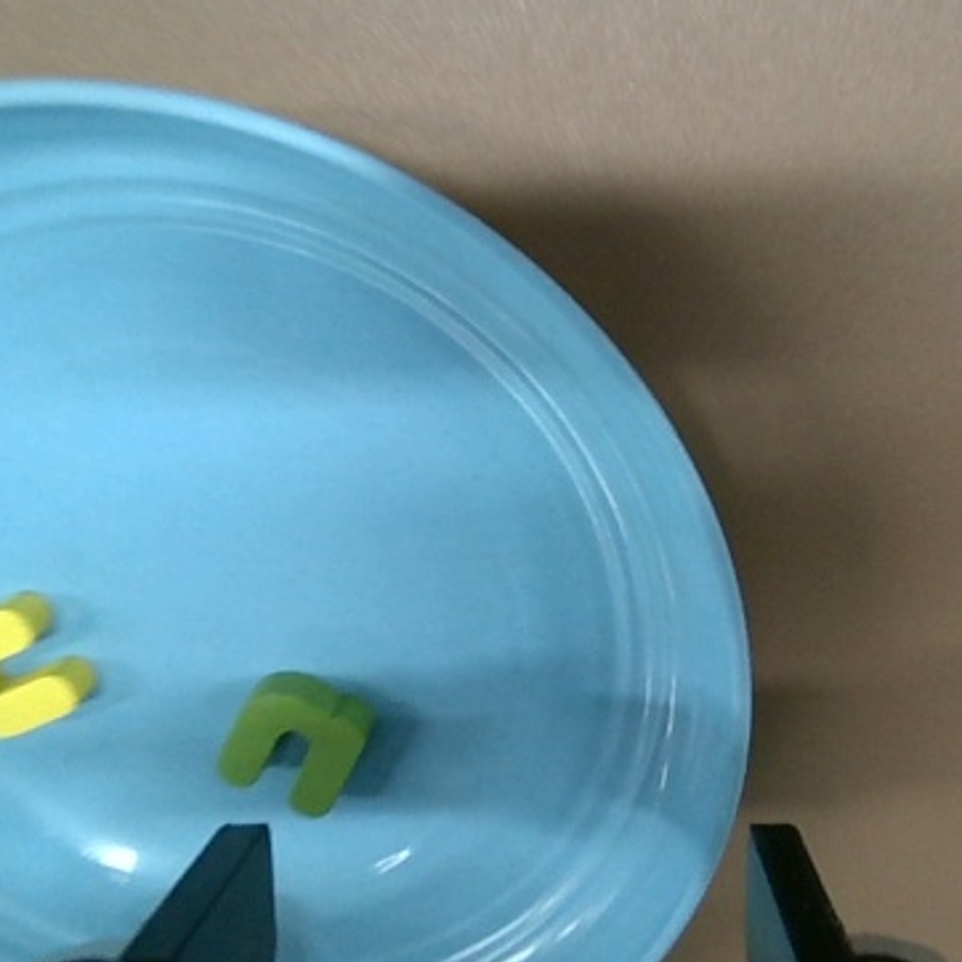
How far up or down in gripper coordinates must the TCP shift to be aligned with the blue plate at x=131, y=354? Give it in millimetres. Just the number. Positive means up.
81
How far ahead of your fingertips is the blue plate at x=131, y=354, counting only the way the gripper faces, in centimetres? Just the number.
1.1
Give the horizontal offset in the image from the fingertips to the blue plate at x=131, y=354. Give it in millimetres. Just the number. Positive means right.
-62
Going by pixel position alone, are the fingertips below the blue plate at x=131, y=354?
yes
